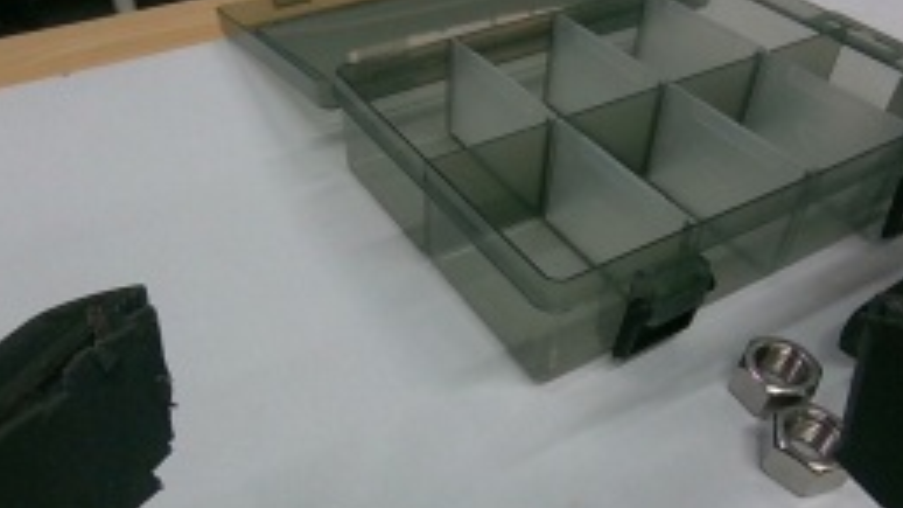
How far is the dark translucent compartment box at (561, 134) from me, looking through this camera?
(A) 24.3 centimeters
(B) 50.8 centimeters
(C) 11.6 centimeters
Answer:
A
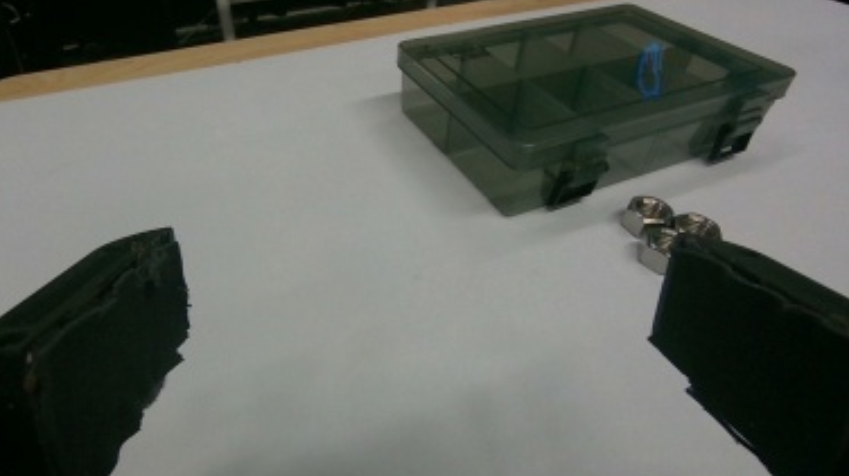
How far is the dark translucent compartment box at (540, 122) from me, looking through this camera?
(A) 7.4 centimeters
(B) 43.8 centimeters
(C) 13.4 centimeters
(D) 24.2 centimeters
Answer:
D
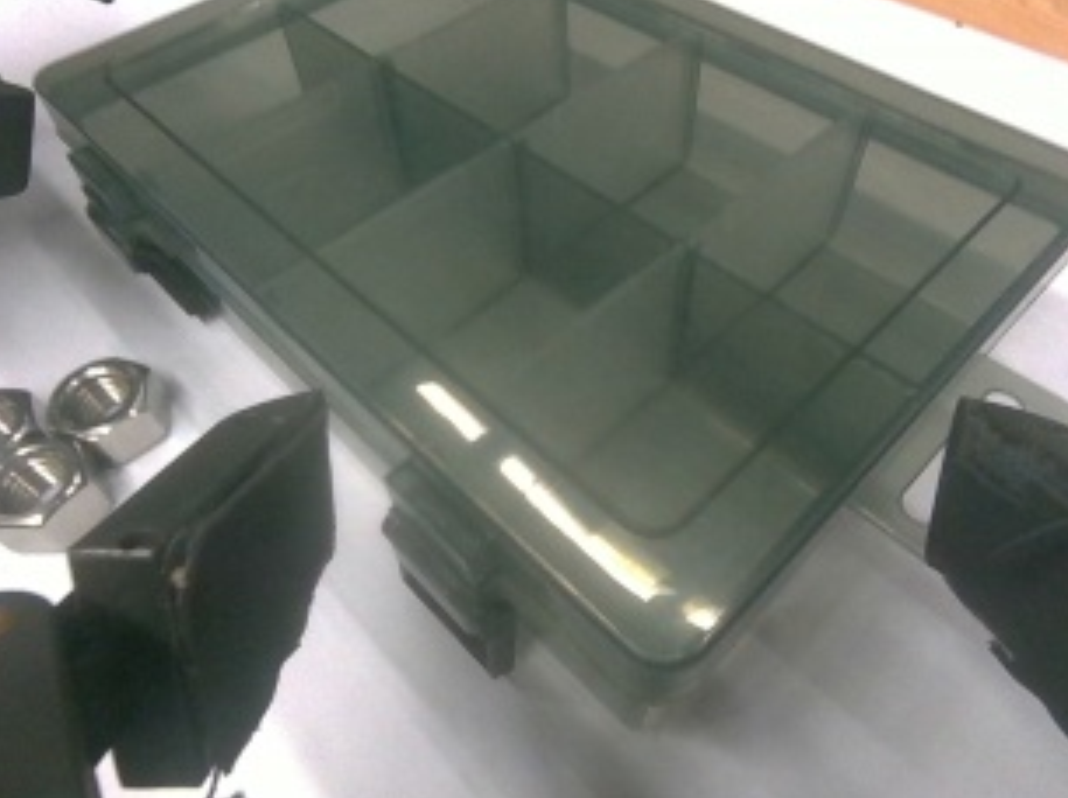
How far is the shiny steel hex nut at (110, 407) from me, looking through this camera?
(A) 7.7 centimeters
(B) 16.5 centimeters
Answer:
B
